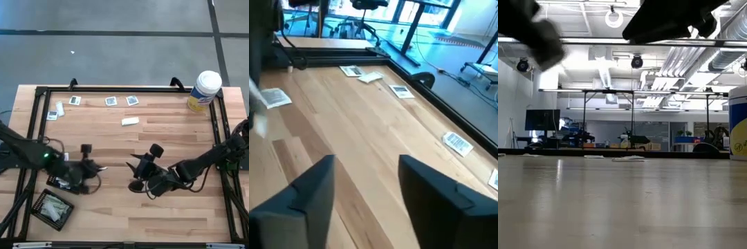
closer one (the spot at (375, 28), the spot at (338, 41)) - The spot at (338, 41)
the spot at (359, 18) farther than the spot at (494, 127) by - 0.81 meters
the spot at (337, 70) camera depth - 0.58 meters
measured depth of the spot at (431, 115) - 0.54 meters
the spot at (296, 27) camera depth - 2.52 meters
